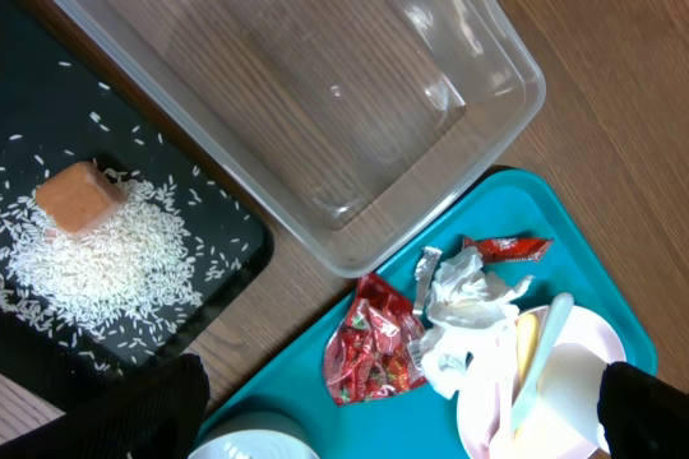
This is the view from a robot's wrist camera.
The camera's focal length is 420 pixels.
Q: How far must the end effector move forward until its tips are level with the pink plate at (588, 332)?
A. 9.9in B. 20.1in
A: A.
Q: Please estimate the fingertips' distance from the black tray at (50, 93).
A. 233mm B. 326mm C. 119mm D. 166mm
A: B.
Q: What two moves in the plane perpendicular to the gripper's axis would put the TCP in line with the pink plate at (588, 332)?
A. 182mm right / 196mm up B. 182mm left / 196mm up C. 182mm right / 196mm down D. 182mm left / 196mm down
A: C.
